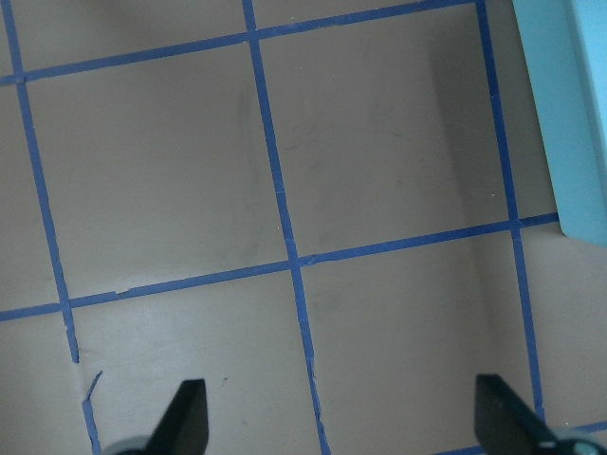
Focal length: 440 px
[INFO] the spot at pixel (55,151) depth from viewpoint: 0.46 m
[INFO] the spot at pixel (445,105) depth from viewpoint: 0.46 m
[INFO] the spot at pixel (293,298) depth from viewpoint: 0.47 m
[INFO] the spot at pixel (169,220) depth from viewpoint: 0.46 m
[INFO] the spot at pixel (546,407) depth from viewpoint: 0.49 m
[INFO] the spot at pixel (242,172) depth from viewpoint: 0.46 m
